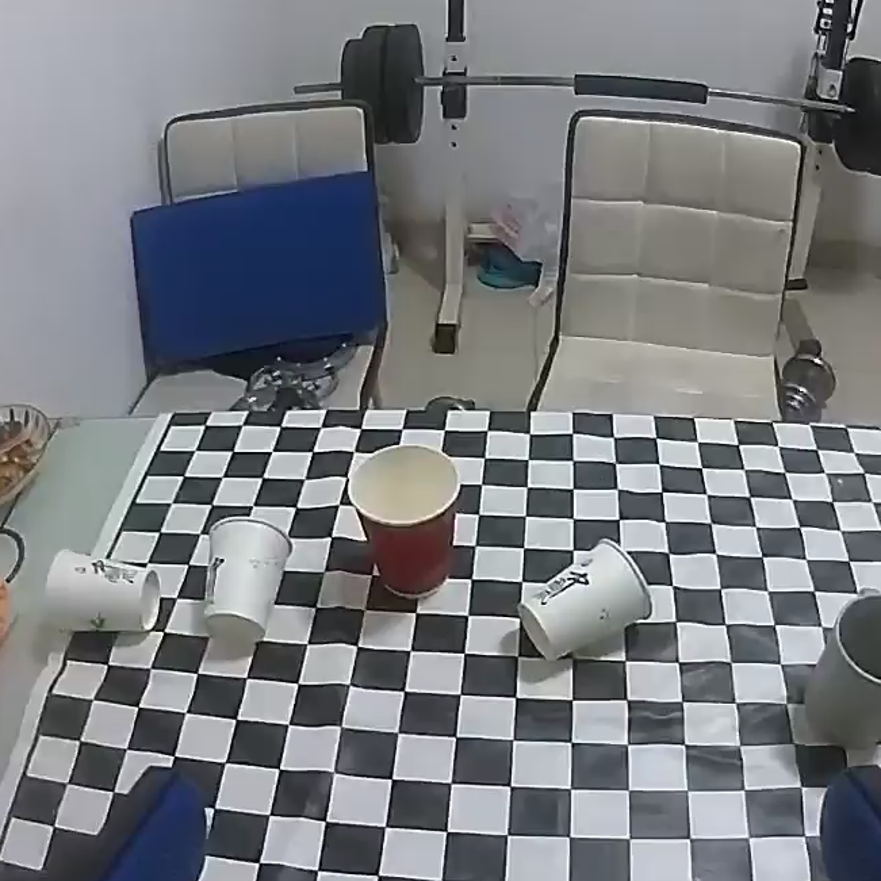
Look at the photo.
With y measured downward from the top of the image, whose center has the higher y number, the blue-backed chair near (x=261, y=268) or the red paper cup near (x=406, y=520)? Return JSON.
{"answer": "the red paper cup"}
Claim one: the red paper cup near (x=406, y=520) sits left of the white chair near (x=669, y=257). Claim two: the red paper cup near (x=406, y=520) sits right of the white chair near (x=669, y=257). Which claim is true, the first claim or the second claim? Return JSON.
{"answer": "the first claim"}
From the camera's viewpoint, on which side of the blue-backed chair near (x=261, y=268) is the white chair near (x=669, y=257) not located: left or right? Return JSON.
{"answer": "left"}
If you rotated the image a full 360 degrees, which side of the white paper cup near (x=585, y=598) would the red paper cup near (x=406, y=520) be on, right or left? Return JSON.
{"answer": "left"}
Drawing a vertical divider line midway between the blue-backed chair near (x=261, y=268) and the white paper cup near (x=585, y=598), which side of it is the white paper cup near (x=585, y=598) on, right or left? Return JSON.
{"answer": "right"}
Suppose you skip the white paper cup near (x=585, y=598) except when it is nearer the camera than the white chair near (x=669, y=257). Do you skip the white paper cup near (x=585, y=598)? Return JSON.
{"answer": "no"}
